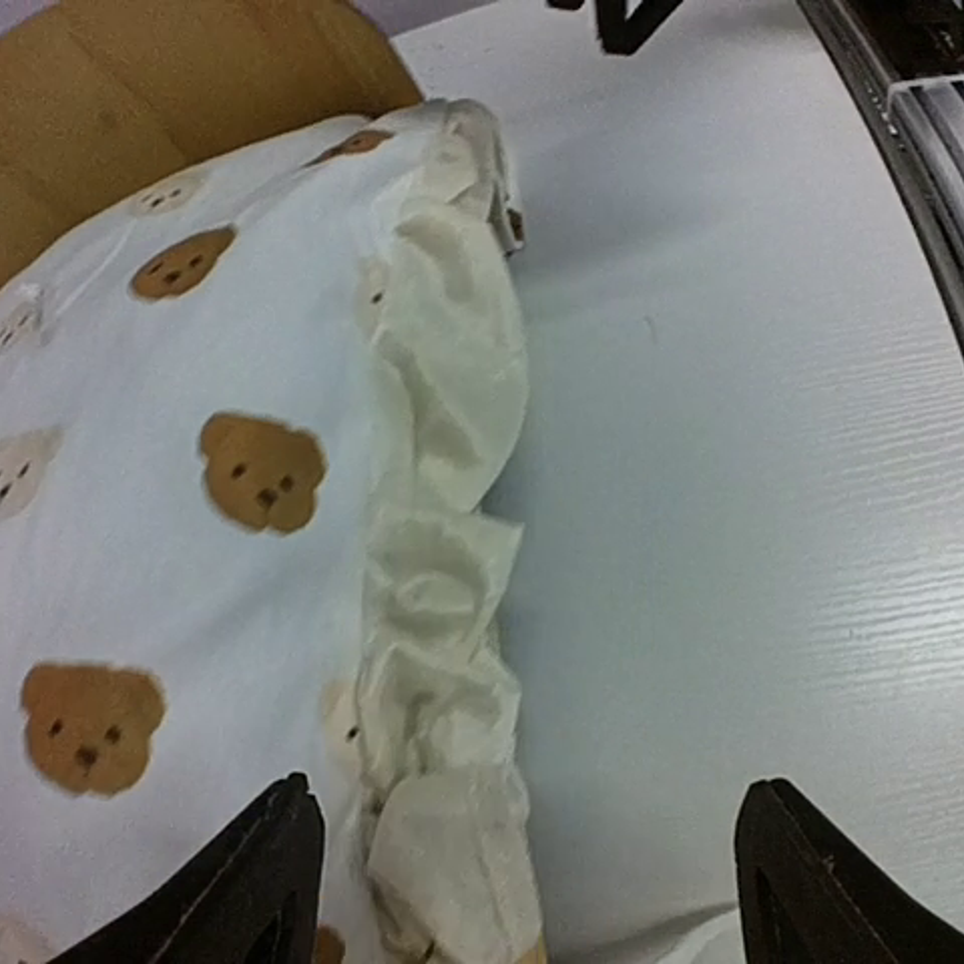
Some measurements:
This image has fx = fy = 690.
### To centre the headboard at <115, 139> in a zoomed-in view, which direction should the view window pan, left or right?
left

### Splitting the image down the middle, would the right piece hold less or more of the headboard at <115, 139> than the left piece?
less

